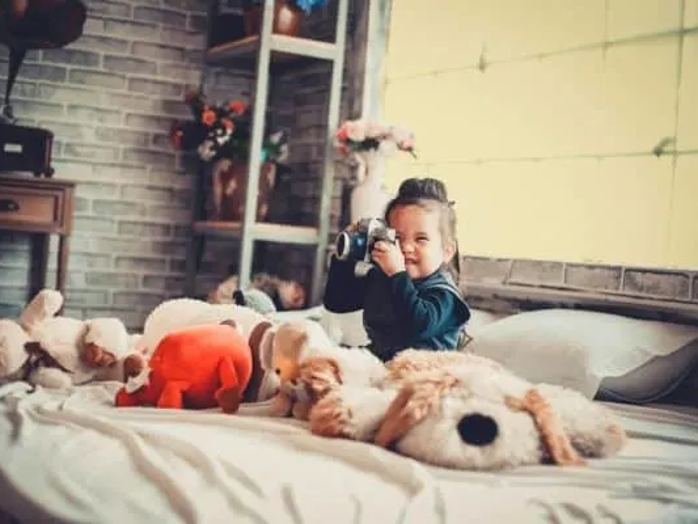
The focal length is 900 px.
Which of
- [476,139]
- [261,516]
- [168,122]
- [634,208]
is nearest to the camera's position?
[261,516]

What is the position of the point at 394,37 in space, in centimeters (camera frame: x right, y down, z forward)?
(17, -83, 334)

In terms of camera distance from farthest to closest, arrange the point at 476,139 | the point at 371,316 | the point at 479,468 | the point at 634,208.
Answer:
1. the point at 476,139
2. the point at 634,208
3. the point at 371,316
4. the point at 479,468

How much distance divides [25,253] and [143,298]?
49 centimetres

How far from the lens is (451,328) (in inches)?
79.1

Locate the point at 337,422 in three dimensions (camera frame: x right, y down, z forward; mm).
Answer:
(-18, 249, 1395)

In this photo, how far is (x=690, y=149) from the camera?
7.69 ft

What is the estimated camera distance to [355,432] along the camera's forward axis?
54.6 inches

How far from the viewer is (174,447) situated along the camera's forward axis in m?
1.28

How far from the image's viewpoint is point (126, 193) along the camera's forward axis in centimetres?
361

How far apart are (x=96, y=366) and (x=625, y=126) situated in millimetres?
1564

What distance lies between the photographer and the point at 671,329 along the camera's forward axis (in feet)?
6.95

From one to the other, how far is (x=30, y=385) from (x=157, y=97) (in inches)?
81.0

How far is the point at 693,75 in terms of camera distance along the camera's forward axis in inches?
92.4

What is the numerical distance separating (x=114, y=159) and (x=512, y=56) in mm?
1638

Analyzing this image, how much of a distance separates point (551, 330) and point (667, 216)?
1.71 ft

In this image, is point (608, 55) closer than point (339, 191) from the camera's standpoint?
Yes

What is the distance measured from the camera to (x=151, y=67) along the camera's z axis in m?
3.61

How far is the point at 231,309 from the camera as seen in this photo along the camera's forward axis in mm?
2013

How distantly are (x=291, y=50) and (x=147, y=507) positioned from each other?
7.72 ft

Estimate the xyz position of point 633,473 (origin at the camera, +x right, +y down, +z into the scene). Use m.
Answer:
(0.42, 0.31, 1.33)

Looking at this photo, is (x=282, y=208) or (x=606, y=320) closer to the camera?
(x=606, y=320)

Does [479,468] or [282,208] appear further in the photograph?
[282,208]
